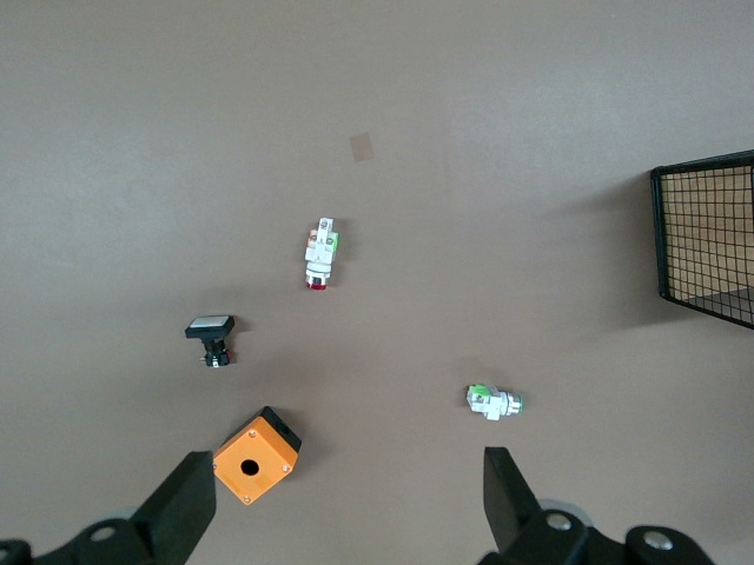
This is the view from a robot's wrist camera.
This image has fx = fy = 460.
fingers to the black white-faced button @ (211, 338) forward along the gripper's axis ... 369 mm
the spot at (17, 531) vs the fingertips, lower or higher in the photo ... lower
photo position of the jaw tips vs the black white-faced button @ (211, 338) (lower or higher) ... lower
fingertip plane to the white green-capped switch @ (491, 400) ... 372 mm
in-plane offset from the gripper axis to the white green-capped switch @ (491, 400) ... 142 mm right, 106 mm down
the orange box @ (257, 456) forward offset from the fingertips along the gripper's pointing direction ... 349 mm
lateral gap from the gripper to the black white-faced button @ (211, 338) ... 189 mm left
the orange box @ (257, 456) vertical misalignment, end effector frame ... 164 mm down
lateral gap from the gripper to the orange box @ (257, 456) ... 133 mm left
